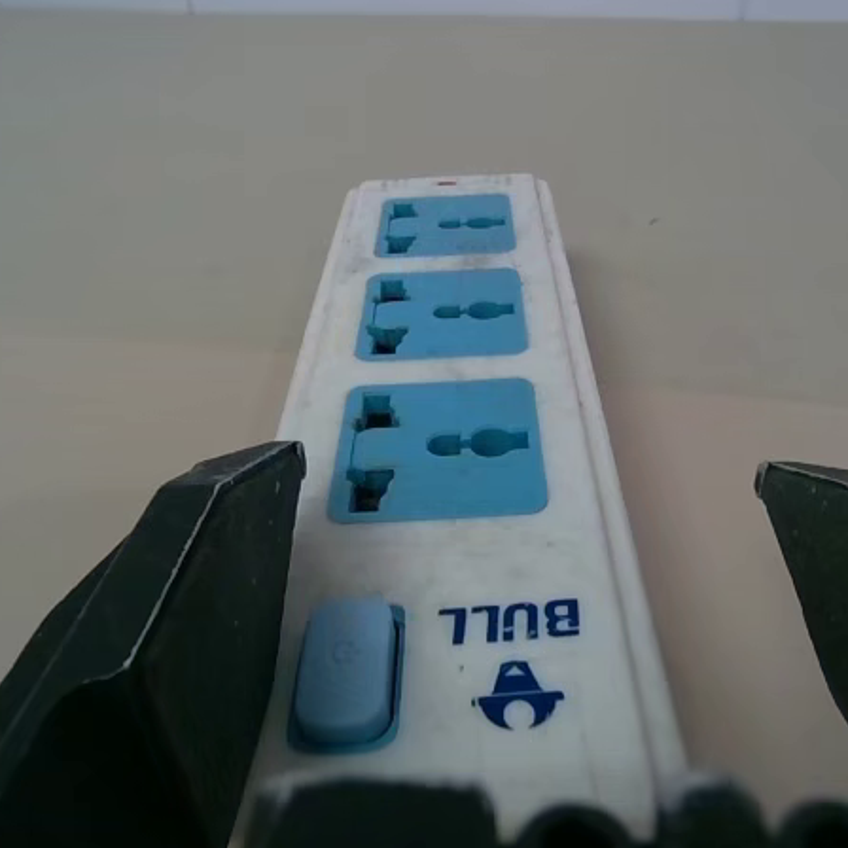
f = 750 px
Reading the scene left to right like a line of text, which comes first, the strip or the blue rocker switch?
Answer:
the blue rocker switch
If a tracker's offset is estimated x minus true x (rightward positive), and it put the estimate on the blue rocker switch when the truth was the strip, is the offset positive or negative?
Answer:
negative
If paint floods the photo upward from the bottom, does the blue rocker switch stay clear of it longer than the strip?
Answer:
no
